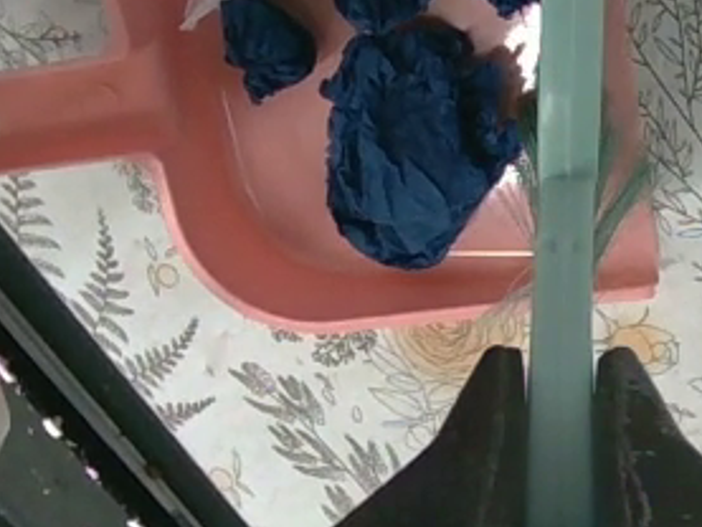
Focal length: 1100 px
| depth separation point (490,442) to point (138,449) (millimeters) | 286 |
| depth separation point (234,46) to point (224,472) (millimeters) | 73 |
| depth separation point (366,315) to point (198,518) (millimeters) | 77 |
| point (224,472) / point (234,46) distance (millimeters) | 146 |
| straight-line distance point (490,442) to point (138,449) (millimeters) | 301 |
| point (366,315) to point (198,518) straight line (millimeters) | 119 |
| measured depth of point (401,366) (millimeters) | 336 |
